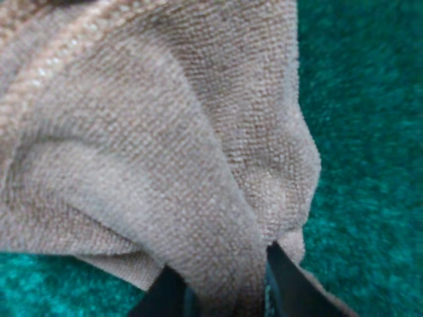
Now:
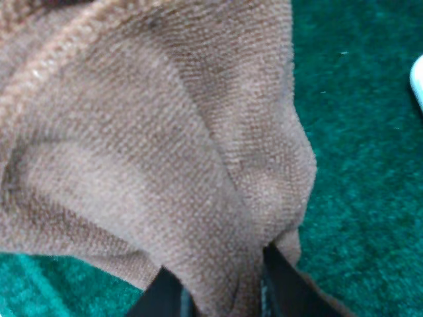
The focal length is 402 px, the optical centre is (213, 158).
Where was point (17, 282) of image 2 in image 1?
out of view
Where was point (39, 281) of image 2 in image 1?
out of view
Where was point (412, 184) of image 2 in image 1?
out of view
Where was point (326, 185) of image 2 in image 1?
[395, 289]
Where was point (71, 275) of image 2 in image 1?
out of view
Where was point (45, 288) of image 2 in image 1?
out of view
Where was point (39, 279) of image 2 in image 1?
out of view
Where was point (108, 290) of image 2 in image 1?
out of view
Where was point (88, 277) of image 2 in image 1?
out of view
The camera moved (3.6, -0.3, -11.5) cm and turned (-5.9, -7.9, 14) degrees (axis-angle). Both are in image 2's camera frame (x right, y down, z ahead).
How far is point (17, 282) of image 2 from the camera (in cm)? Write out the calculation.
Match in image 1: out of view, so can't triangulate
Depth by eye: about 32.2 cm
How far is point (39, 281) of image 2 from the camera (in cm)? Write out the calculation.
Match in image 1: out of view, so can't triangulate
Depth by eye: about 32.1 cm
